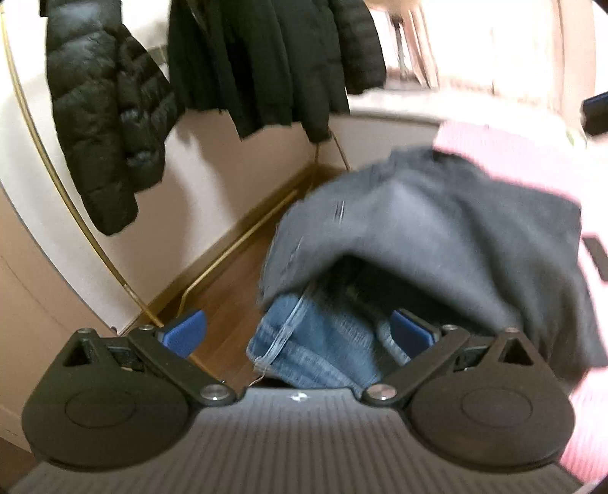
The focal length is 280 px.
Between the point at (345, 346) and the pink blanket at pixel (505, 152), which is further from where the shot was taken?
pink blanket at pixel (505, 152)
Between the point at (386, 202) and the point at (495, 144), which is further from where the shot was taken?
point at (495, 144)
Between the brighter blue leg at pixel (315, 342) and the point at (176, 211), which is further from where the shot was taken?
point at (176, 211)
Between the point at (254, 48) and the point at (352, 189), which is further from where the shot was taken?
point at (254, 48)
For this image, is the point at (433, 159) less than 30 cm away from the camera? Write 1 for yes and 0 for no.
0
